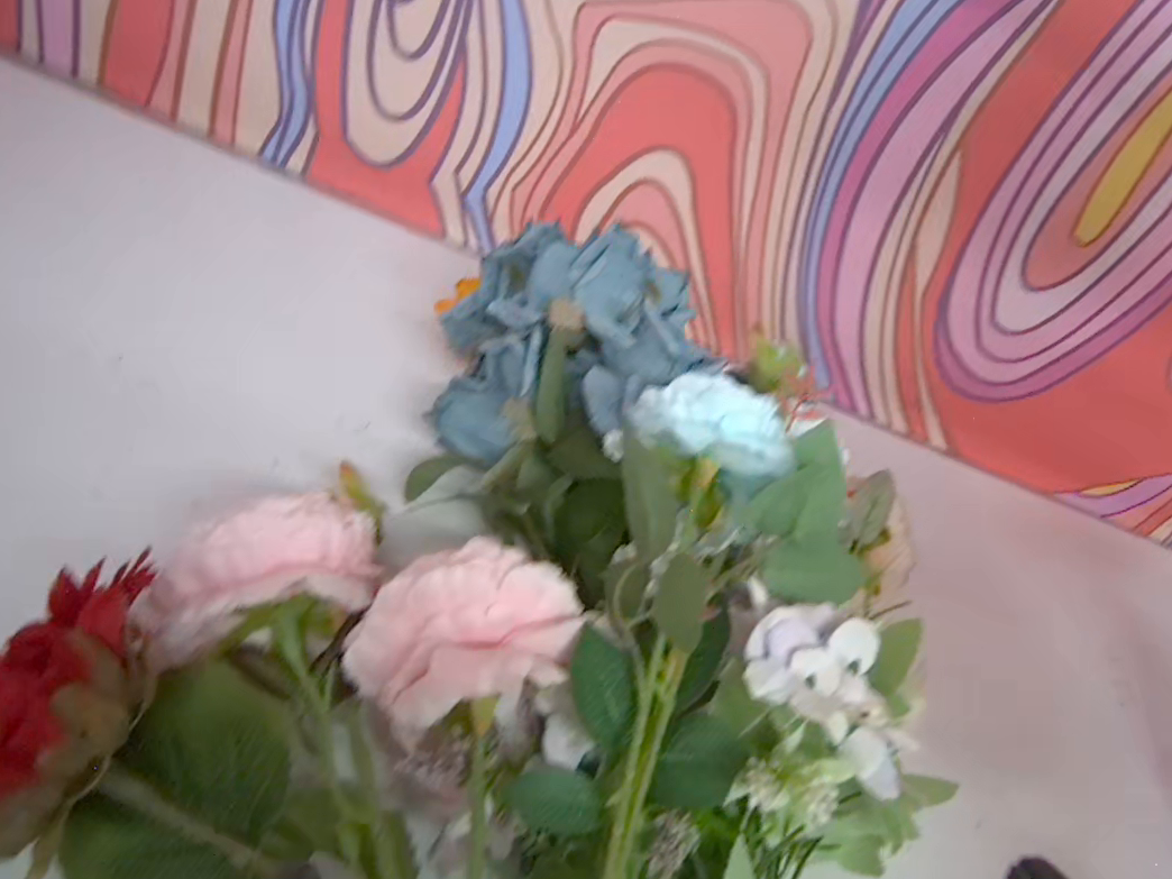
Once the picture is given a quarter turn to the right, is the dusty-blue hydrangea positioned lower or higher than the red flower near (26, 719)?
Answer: Lower
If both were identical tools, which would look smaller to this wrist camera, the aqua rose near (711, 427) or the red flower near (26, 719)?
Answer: The aqua rose
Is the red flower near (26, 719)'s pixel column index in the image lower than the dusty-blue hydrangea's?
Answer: Yes
